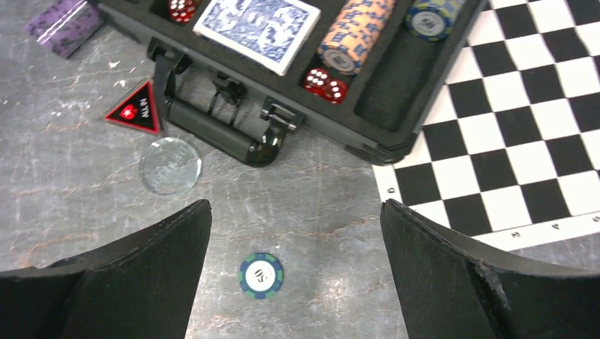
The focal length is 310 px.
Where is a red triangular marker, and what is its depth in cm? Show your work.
Position in the image: (134, 113)
Endpoints: (105, 115), (155, 106)
Apparent span = √((155 - 105)² + (115 - 106)²) = 51 px
Actual span ≈ 5.1 cm
Depth = focal length × actual span / apparent span = 310 × 5.1 / 51 = 31.0 cm
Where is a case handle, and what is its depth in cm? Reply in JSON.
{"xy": [255, 152], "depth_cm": 27.6}
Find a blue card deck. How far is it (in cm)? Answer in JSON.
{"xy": [261, 27], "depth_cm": 25.9}
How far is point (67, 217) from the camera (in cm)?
29.4
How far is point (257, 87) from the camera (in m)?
0.257
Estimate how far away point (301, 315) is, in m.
0.270
